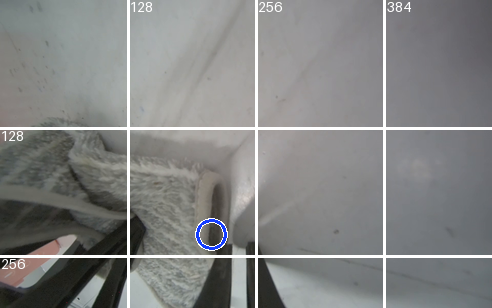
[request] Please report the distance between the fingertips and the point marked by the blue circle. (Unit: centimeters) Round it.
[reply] 2
